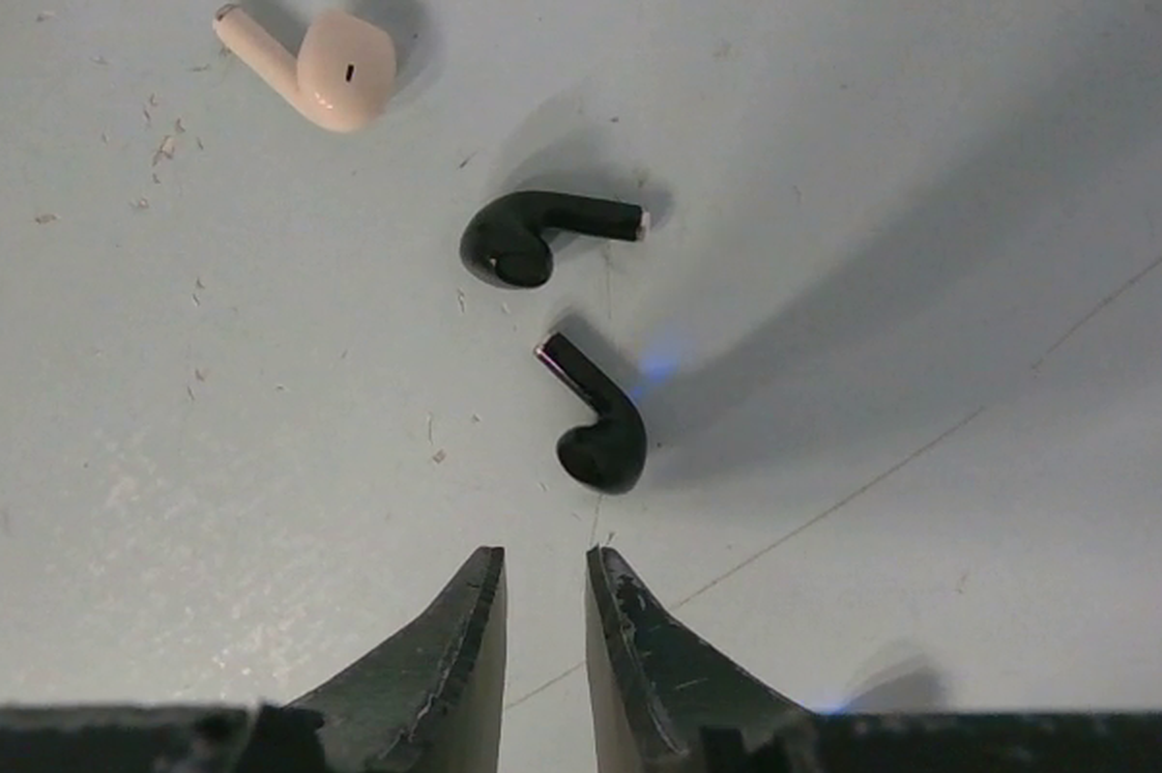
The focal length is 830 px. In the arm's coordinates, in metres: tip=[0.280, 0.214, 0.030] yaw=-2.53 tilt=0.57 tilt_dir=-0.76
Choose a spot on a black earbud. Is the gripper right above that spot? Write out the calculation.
Black earbud: pixel (606, 445)
Going straight down, the gripper lands at: (556, 524)
Offset right in the picture ≈ 0.010 m
Offset up in the picture ≈ 0.020 m
Picture right, in the arm's axes = (cos(yaw), sin(yaw)) = (cos(-2.53), sin(-2.53)) = (-0.819, -0.574)
Picture up, in the arm's axes = (-sin(yaw), cos(yaw)) = (0.574, -0.819)
Move = offset right × picture right + offset up × picture up = 0.010 × (-0.819, -0.574) + 0.020 × (0.574, -0.819) = (0.003, -0.022) m
Target = tip + move = (0.280, 0.214) + (0.003, -0.022) = (0.283, 0.192) m
Distance to move = √(0.003² + (-0.022)²) = 0.022 m
Lined up (within 0.02 m)? 0.022 ≥ 0.02, so no
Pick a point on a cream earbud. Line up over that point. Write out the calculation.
Cream earbud: pixel (333, 82)
Going straight down, the gripper lands at: (556, 524)
Offset right in the picture ≈ -0.034 m
Offset up in the picture ≈ 0.079 m
Picture right, in the arm's axes = (cos(yaw), sin(yaw)) = (cos(-2.53), sin(-2.53)) = (-0.819, -0.574)
Picture up, in the arm's axes = (-sin(yaw), cos(yaw)) = (0.574, -0.819)
Move = offset right × picture right + offset up × picture up = -0.034 × (-0.819, -0.574) + 0.079 × (0.574, -0.819) = (0.073, -0.045) m
Target = tip + move = (0.280, 0.214) + (0.073, -0.045) = (0.353, 0.169) m
Distance to move = √(0.073² + (-0.045)²) = 0.086 m
Already lined up (within 0.02 m)? 0.086 ≥ 0.02, so no
